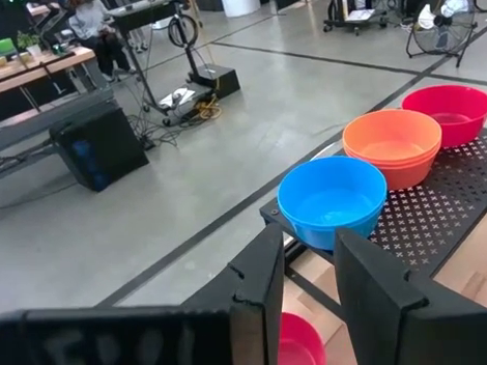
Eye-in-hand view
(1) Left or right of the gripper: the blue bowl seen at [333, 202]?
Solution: Right.
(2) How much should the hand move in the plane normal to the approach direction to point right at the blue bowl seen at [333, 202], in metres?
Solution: 0.052 m to the right, then 0.108 m down.
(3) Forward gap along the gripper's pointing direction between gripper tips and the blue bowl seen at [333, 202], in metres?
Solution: About 0.278 m.
